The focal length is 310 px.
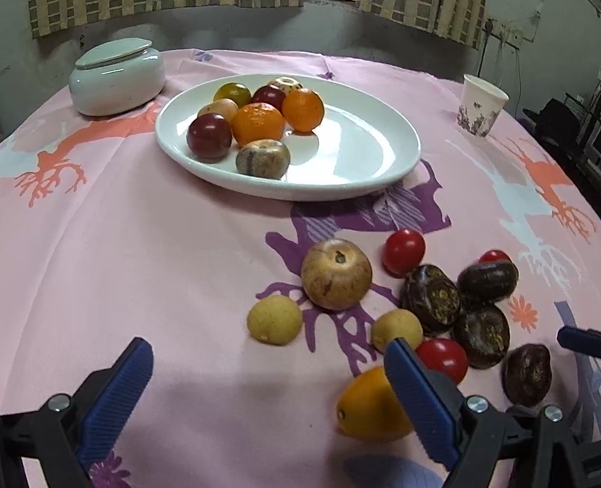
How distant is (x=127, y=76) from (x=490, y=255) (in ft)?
1.382

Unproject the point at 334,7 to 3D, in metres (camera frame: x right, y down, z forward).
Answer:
(0.138, -0.779, 0.788)

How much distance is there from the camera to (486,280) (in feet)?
0.550

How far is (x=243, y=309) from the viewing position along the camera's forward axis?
16.9 cm

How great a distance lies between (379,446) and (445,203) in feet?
0.720

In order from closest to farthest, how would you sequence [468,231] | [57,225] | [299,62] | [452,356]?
[452,356], [57,225], [468,231], [299,62]

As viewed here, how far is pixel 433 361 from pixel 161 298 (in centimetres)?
15.5

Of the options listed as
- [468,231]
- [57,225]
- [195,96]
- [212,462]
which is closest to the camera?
[212,462]

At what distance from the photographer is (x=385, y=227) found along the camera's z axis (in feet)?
0.754

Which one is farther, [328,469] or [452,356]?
[452,356]

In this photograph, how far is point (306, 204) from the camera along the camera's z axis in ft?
0.759

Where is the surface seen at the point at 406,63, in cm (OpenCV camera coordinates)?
(40.9, -66.6, 94.5)

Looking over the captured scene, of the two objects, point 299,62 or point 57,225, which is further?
point 299,62

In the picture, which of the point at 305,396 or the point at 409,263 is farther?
the point at 409,263

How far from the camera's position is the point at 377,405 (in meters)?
0.112

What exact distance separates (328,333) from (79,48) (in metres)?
1.215

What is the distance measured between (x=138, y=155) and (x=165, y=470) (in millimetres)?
259

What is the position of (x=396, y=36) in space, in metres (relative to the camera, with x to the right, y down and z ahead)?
(0.361, -0.731, 0.864)

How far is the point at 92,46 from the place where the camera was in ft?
2.359

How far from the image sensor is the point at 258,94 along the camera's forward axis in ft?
0.964

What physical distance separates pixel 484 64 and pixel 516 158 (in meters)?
0.902

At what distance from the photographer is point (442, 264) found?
21.2 centimetres

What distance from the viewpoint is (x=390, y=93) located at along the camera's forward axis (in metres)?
0.436
